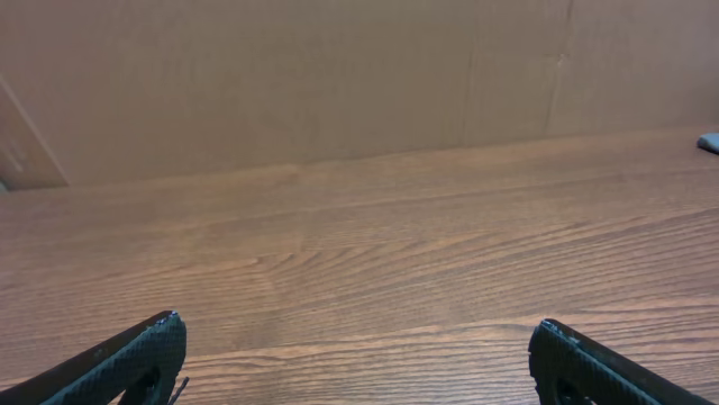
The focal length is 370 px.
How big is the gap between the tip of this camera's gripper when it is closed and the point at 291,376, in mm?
210

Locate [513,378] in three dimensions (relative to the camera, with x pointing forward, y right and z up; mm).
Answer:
(260, 110, -126)

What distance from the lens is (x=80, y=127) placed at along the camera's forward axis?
555 mm

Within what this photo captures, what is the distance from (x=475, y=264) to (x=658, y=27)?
51.6 centimetres

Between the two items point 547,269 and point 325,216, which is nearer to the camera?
point 547,269

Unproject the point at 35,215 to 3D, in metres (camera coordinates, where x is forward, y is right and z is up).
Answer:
(0.530, -0.478, -0.017)

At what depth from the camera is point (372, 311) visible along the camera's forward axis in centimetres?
32.6

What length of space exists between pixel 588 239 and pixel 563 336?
1.203 ft

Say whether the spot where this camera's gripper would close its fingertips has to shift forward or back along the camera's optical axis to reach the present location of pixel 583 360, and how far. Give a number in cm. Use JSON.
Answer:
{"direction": "back", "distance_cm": 2.1}

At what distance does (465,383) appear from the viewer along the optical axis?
0.261 metres

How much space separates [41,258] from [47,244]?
3.3 cm

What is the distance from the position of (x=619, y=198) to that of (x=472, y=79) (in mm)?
269

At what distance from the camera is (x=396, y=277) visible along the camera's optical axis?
36.1 cm

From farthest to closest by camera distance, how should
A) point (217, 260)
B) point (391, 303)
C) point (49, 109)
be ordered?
point (49, 109) → point (217, 260) → point (391, 303)

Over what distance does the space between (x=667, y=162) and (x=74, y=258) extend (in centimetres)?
80.3

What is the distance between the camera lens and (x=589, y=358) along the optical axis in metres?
0.073

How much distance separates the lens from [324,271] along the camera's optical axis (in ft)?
1.233

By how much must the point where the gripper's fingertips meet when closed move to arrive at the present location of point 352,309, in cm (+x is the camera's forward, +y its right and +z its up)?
(23.3, -0.7, -6.2)

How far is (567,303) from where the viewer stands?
317 millimetres

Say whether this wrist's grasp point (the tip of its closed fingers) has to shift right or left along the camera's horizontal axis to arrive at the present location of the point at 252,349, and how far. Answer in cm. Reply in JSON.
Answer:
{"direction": "left", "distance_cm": 8.9}

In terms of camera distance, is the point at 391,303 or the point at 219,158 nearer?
the point at 391,303

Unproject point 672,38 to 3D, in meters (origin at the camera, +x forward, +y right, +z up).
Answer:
(0.570, 0.491, 0.260)

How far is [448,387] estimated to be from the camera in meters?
0.259

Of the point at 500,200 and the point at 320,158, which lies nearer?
the point at 500,200

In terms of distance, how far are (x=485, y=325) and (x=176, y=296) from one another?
0.292 metres

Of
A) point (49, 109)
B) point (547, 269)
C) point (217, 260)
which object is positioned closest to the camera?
point (547, 269)

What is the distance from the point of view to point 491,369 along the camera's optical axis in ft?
0.878
